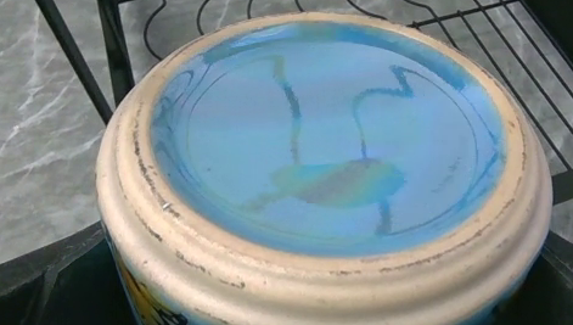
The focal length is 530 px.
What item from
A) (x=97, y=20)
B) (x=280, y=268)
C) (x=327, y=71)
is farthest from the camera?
(x=97, y=20)

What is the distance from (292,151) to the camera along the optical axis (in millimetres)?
93

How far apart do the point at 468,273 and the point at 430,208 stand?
0.039 ft

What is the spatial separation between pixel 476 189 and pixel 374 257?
23mm

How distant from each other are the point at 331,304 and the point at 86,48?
0.363m

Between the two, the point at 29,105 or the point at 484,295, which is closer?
the point at 484,295

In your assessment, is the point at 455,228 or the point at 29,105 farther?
the point at 29,105

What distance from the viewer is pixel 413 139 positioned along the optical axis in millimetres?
94

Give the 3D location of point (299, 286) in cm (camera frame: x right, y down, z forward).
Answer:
(0.2, 1.7, 7.4)

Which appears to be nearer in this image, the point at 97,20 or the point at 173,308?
the point at 173,308

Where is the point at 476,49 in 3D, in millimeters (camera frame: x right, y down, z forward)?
(138, -82, 368)

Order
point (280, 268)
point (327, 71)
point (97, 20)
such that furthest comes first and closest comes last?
point (97, 20)
point (327, 71)
point (280, 268)

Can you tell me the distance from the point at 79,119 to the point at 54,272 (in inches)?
10.89

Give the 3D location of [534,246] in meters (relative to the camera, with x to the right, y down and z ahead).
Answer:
(0.041, 0.014, 0.085)

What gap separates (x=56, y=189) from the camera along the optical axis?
1.081 feet

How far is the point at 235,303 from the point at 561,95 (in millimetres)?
344

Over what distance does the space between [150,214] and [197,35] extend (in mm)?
315

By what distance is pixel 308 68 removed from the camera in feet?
0.355

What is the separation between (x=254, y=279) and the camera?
0.245 ft

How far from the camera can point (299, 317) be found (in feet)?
0.242

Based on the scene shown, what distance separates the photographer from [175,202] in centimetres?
8.3

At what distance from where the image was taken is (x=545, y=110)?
13.48 inches

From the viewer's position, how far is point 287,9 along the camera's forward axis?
0.386 metres
